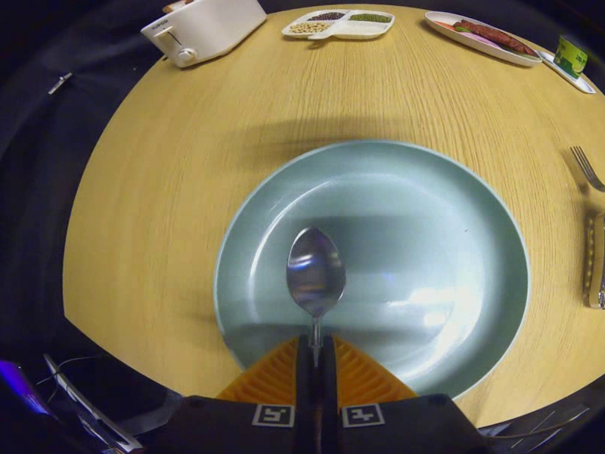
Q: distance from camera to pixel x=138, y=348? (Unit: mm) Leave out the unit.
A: 198
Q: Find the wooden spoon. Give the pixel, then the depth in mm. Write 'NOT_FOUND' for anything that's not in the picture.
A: NOT_FOUND
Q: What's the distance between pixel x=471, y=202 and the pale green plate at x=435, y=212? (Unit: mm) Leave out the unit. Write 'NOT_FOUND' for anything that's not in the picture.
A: 28
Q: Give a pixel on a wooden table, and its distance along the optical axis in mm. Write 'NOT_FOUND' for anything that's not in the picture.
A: x=192, y=158, 240 millimetres
